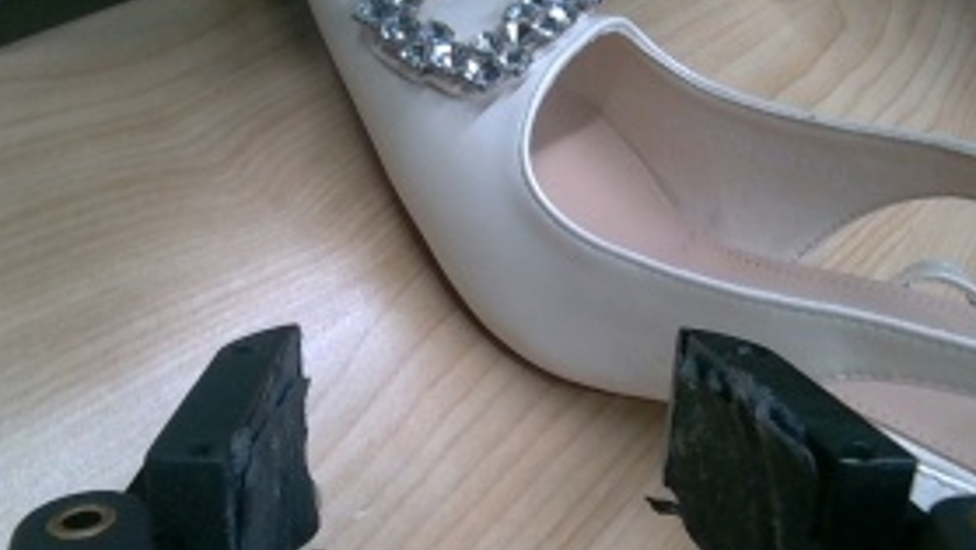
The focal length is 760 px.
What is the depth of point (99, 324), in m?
0.153
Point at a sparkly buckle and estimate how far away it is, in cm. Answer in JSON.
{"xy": [467, 68], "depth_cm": 15.9}
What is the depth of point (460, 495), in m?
0.166
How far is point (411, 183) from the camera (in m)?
0.174
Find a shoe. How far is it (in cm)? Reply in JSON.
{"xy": [627, 194], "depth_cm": 20.6}
